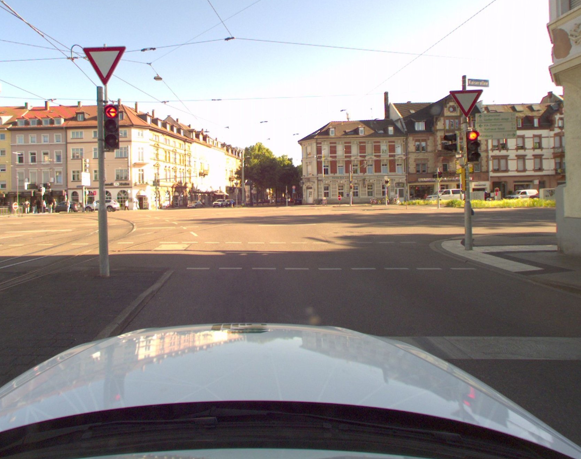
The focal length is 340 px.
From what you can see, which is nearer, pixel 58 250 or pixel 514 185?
pixel 58 250

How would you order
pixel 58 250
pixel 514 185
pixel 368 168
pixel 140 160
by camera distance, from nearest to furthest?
pixel 58 250
pixel 140 160
pixel 368 168
pixel 514 185

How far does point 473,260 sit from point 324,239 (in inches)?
171

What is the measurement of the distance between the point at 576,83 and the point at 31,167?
2618 inches

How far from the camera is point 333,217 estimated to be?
2199cm

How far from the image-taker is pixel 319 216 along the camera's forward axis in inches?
902

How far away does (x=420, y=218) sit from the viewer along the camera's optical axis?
68.1ft

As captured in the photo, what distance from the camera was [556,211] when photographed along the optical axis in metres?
8.83

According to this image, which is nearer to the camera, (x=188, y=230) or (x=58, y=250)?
(x=58, y=250)

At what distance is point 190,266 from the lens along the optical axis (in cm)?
709

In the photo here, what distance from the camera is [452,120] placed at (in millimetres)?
60465

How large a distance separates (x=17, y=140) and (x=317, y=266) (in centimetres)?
6576

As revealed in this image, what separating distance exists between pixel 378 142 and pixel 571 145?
53.4 meters

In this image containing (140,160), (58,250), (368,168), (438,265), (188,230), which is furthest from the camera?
(368,168)

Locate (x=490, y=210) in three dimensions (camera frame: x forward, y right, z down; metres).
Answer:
(28.14, 14.54, -1.60)

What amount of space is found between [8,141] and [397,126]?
6779cm

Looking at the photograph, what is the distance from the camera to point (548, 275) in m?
7.10

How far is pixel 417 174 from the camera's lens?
60940 millimetres

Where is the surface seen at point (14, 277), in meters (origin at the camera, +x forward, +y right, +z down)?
(5.64, -5.13, 0.90)

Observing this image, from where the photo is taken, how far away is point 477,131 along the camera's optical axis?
9.79 m

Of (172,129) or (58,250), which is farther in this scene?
(172,129)

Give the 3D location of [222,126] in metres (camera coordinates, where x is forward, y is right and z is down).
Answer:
(18.11, -3.87, -5.69)

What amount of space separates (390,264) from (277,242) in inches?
152
